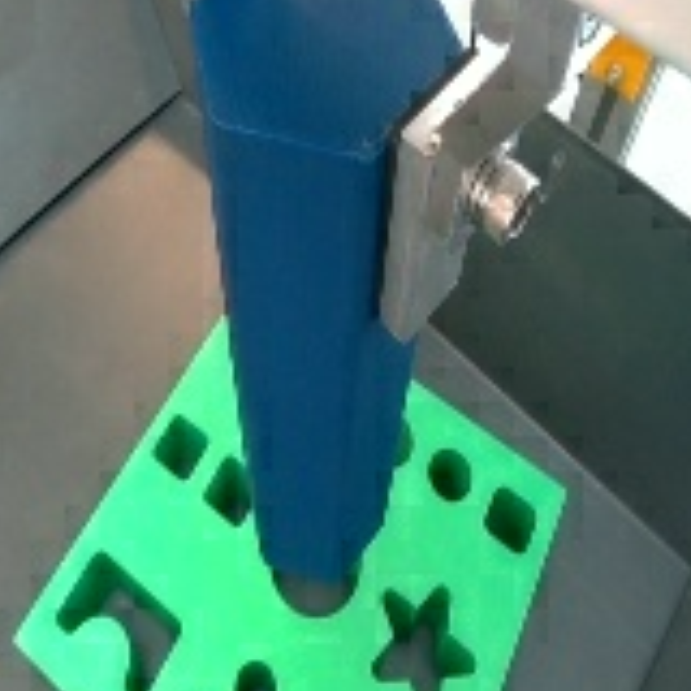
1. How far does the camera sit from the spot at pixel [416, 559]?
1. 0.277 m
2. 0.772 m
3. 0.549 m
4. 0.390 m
4. 0.390 m
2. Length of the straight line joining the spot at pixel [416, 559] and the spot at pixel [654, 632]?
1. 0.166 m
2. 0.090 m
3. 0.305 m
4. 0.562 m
1. 0.166 m
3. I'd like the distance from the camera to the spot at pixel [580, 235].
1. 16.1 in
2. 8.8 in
1. 16.1 in
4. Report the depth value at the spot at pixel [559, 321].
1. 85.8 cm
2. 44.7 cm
2. 44.7 cm
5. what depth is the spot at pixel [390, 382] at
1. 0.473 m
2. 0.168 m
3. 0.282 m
2. 0.168 m
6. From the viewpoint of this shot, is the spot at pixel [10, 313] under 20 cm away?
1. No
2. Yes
1. No
